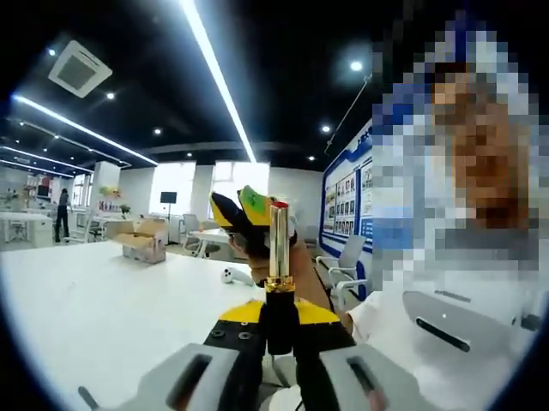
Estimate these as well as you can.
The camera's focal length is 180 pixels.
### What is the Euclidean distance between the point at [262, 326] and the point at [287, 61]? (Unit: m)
Around 2.6 meters, point to point.

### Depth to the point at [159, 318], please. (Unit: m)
Roughly 0.3 meters.

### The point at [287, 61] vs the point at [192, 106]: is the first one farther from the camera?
No

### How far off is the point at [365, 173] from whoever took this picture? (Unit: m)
2.5 meters or so.

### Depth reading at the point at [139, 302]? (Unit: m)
The camera is 0.3 meters from the point at [139, 302].

